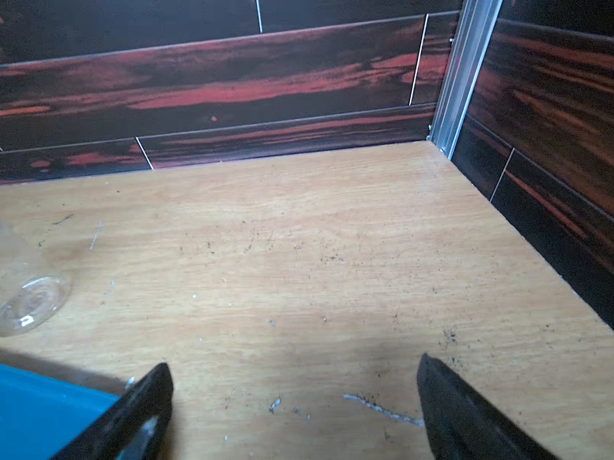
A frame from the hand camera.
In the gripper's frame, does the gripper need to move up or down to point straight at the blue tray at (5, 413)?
Go down.

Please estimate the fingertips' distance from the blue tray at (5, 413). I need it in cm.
The fingertips are 22.7 cm from the blue tray.

